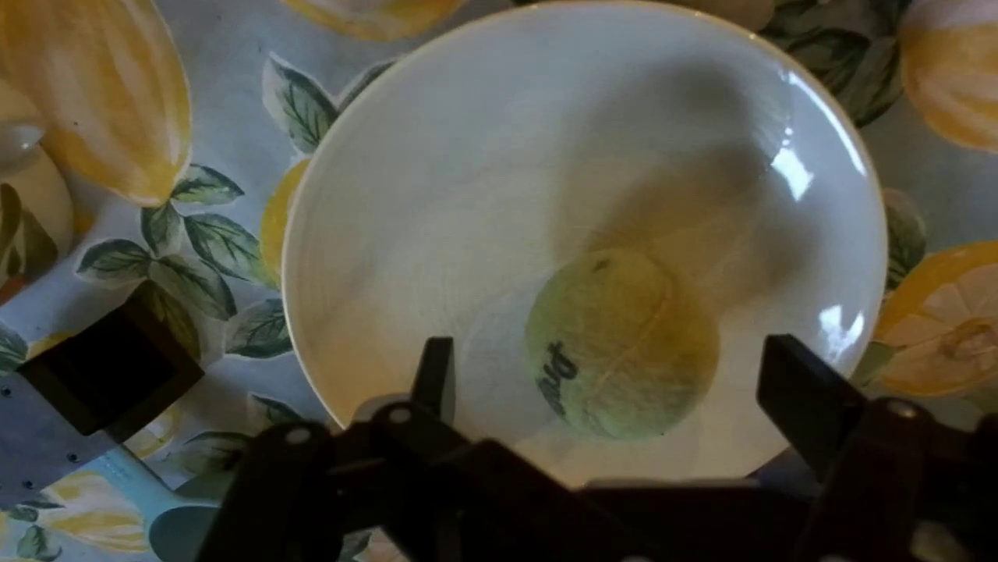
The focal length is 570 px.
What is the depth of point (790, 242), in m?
0.209
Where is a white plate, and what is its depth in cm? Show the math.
Pixel: (590, 126)
Edges: (312, 163), (876, 312)
Size in pixels = √((876 - 312)² + (312 - 163)²) = 583 px
Actual size ≈ 20.1 cm
Distance = focal length × actual size / size in pixels = 570 × 20.1 / 583 = 19.7 cm
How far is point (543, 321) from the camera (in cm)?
19.0
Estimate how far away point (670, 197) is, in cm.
21.0
